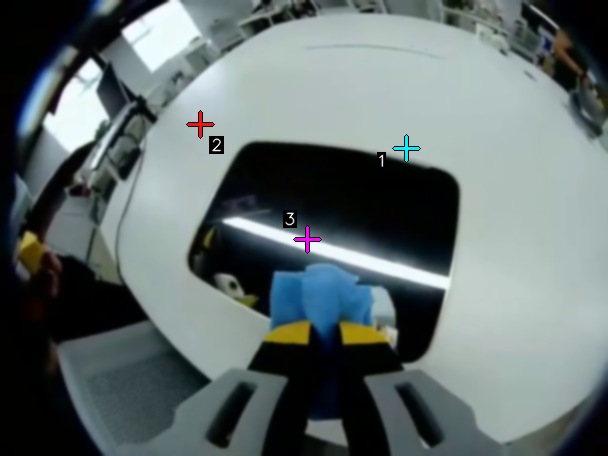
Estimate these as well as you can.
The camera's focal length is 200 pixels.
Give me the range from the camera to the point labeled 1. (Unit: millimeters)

about 164 millimetres

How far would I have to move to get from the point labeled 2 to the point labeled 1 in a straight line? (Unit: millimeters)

about 336 millimetres

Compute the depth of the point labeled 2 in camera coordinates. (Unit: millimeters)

about 278 millimetres

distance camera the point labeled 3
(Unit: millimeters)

about 151 millimetres

